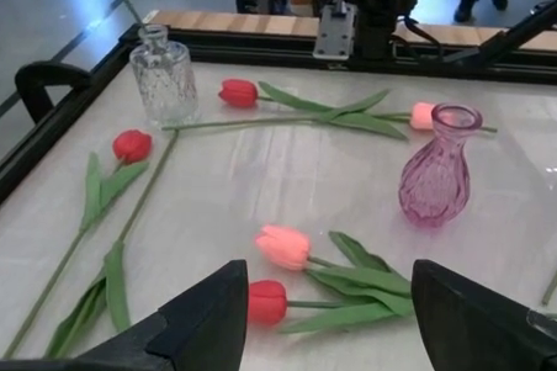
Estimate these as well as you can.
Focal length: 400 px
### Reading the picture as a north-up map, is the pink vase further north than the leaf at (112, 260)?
yes

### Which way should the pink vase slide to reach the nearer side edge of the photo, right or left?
right

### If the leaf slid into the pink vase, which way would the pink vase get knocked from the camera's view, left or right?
right

